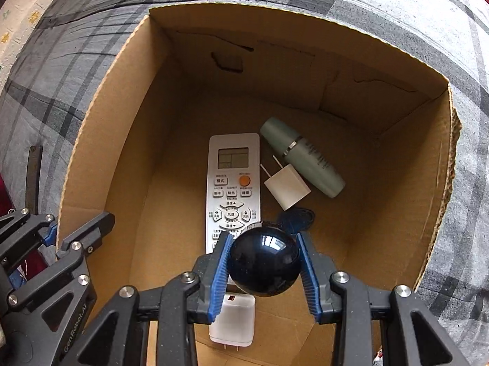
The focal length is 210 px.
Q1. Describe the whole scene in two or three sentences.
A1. An open cardboard box sits on a grey plaid cloth, seen from above. Inside are a white remote control, a pale green bottle, two white plug adapters and a small dark blue object. A black gripper with blue-lined fingers holds a shiny dark ball over the box.

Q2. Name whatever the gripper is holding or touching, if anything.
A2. A glossy dark ball.

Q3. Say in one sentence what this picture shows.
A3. A gripper is positioned over an open cardboard box that contains several small household items.

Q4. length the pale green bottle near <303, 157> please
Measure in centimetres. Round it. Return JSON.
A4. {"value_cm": 9}

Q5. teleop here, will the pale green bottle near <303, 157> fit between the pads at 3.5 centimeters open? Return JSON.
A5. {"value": true}

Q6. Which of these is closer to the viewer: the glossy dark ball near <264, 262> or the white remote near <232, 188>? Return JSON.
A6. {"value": "glossy dark ball"}

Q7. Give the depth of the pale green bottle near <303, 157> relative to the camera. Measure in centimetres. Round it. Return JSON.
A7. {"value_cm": 17}

